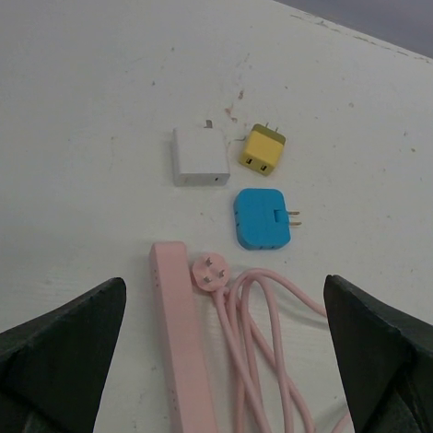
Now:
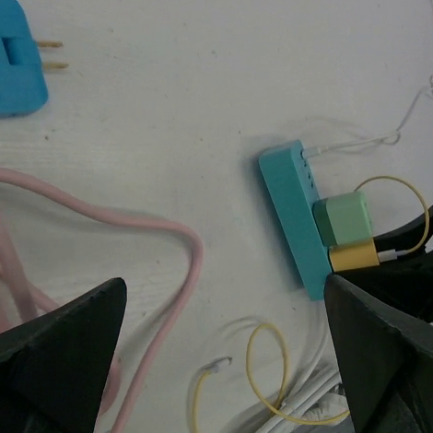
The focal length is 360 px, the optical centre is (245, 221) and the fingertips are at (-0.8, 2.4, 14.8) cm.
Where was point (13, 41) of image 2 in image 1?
[278, 211]
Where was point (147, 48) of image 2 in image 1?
[345, 215]
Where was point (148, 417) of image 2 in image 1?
out of view
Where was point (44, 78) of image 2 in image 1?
[289, 230]
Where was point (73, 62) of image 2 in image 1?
[303, 222]
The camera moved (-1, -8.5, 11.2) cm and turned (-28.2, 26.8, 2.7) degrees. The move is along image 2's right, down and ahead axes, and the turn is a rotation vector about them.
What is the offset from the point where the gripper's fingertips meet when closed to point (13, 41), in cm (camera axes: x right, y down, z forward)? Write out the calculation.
Same point in image 1: (278, 211)
Lens distortion: small
Without the rotation = (278, 211) rotated by (28.2, -26.8, -2.7) degrees = (84, 5)
Parallax in x = 84 - 13 = 71 px
Pixels from centre = 84 - 245 = -161 px
Depth = (focal length * move right - pixels from centre * move ahead) / parallax = (360 * (-1) - (-161) * 11.2) / 71 = (-360 - (-1803.2)) / 71 = 1443.2 / 71 = 20.3 cm
Right of the camera ~ -13.3 cm
Down from the camera ~ -10.3 cm
From the fingertips = (right, down, depth) - fingertips = (-13.3, -10.3, 20.3) - (-0.8, 2.4, 14.8) = (-12.5, -12.7, 5.5) cm
Would closing now pinch that exact spot? no
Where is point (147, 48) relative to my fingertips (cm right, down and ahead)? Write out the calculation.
Same point in image 1: (345, 215)
Lens distortion: small, but the point shifts too little to triangulate reliably
Depth by eye ~ 26.6 cm
Right of the camera = (x - centre x) * depth / focal length = (147 - 245) * 26.6 / 360 = -7.2 cm
Down from the camera = (y - centre y) * depth / focal length = (48 - 221) * 26.6 / 360 = -12.8 cm
From the fingertips = (right, down, depth) - fingertips = (-7.2, -12.8, 26.6) - (-0.8, 2.4, 14.8) = (-6.4, -15.2, 11.8) cm
Would closing now pinch that exact spot? no
